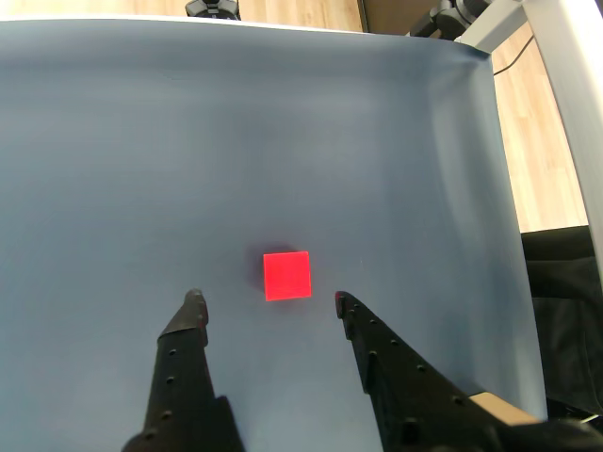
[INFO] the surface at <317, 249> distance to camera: 8.0 inches
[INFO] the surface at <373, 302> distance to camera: 8.1 inches
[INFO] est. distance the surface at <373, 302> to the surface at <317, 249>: 2.7 inches
